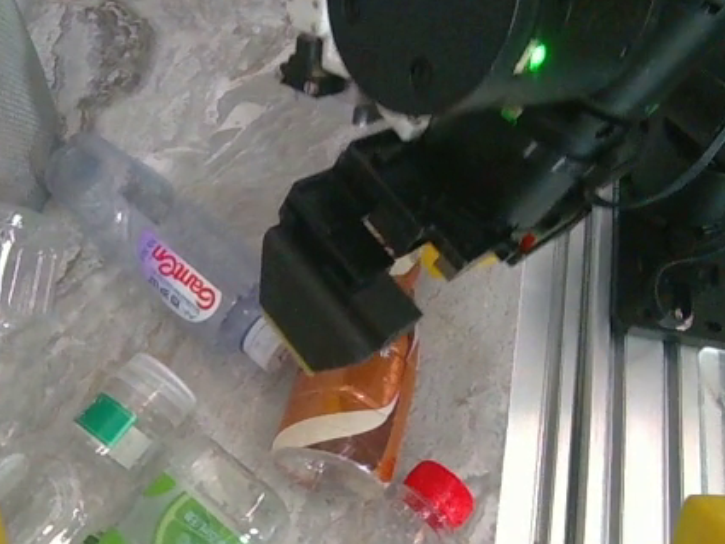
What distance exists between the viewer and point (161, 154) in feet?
1.46

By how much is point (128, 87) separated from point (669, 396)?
1.331ft

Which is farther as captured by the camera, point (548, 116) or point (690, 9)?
point (548, 116)

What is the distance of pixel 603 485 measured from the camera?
0.35 meters

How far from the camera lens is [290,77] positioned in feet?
0.93

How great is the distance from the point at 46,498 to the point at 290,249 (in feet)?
0.56

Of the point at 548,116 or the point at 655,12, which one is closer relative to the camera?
the point at 655,12

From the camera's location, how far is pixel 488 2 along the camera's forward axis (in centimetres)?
13.2

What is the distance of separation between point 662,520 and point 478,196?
8.44 inches

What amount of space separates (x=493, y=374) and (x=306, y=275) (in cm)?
17.6

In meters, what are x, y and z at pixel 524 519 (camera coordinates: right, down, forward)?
(0.081, 0.124, 0.337)

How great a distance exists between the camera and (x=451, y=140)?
23.3 cm

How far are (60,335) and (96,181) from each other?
10.0 cm

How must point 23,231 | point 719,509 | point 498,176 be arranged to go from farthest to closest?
point 23,231, point 498,176, point 719,509

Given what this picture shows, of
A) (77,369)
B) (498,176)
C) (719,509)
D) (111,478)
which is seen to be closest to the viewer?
(719,509)

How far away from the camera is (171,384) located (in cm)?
32.2

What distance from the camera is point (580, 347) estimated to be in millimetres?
391

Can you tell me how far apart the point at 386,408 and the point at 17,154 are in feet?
0.87

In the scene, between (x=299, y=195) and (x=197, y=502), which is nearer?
(x=299, y=195)

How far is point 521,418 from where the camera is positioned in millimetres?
365

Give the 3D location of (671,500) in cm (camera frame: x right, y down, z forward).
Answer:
(15.6, 11.6, 34.4)

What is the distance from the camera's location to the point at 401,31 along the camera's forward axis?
15.0 cm

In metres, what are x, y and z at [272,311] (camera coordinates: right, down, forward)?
(-0.036, 0.015, 0.262)
